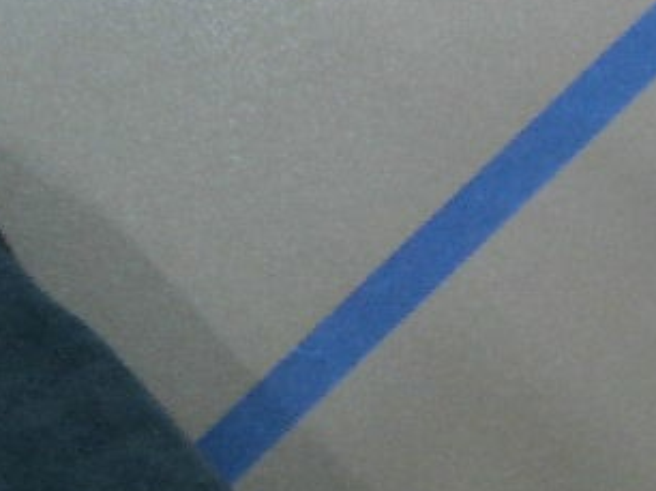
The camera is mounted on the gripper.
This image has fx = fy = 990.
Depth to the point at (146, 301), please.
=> 0.184 m.
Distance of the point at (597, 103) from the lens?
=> 0.179 m.
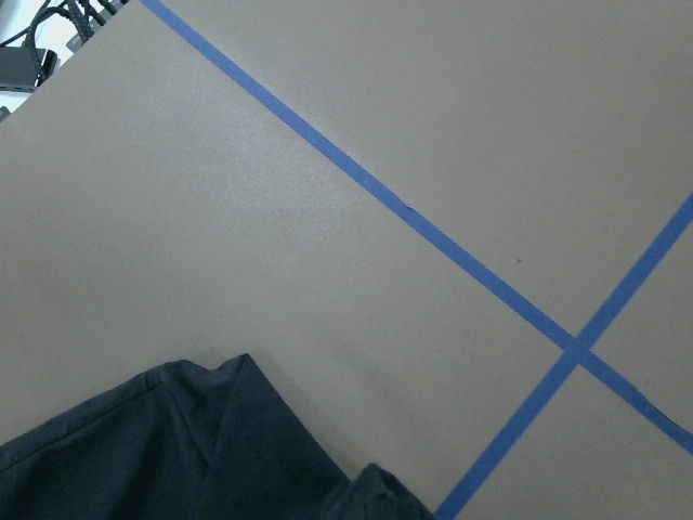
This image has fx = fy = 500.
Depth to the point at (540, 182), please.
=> 0.313 m.
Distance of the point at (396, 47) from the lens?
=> 0.350 m.
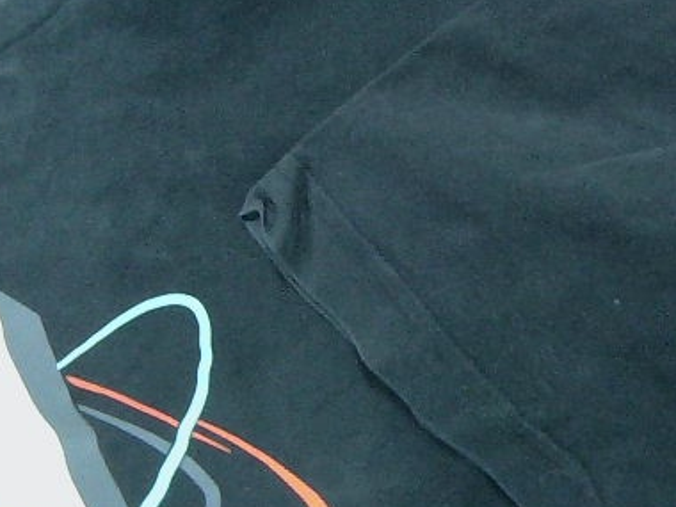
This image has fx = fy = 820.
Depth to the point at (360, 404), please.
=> 0.242 m.
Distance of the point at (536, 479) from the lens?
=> 0.214 m.
